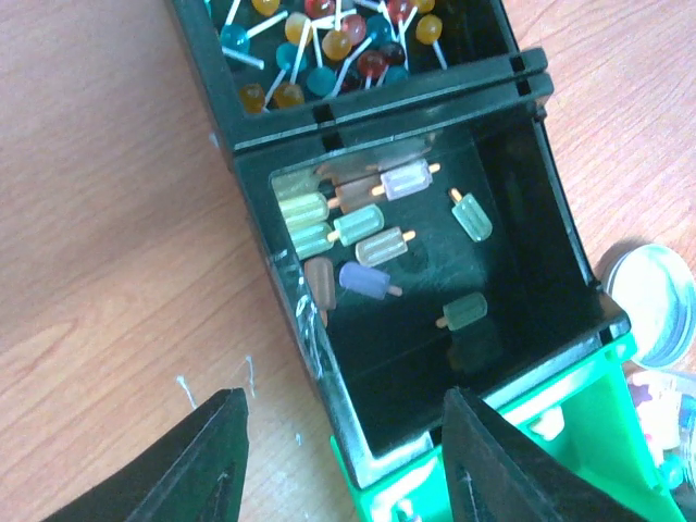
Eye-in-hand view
A string stretched from the spot at (x=194, y=88) to the spot at (x=673, y=23) would measure 36.1 cm.
The distance between the camera and the spot at (x=139, y=86) comes out to 19.8 cm.
From the lens, the spot at (x=194, y=88) is about 20.7 cm away.
The spot at (x=272, y=487) lies at a distance from the spot at (x=574, y=406) of about 18.3 cm.
The range offset of the spot at (x=574, y=406) beyond the spot at (x=272, y=487) is 4.8 cm.
The distance between the lens and the spot at (x=682, y=261) is 31.0 cm.
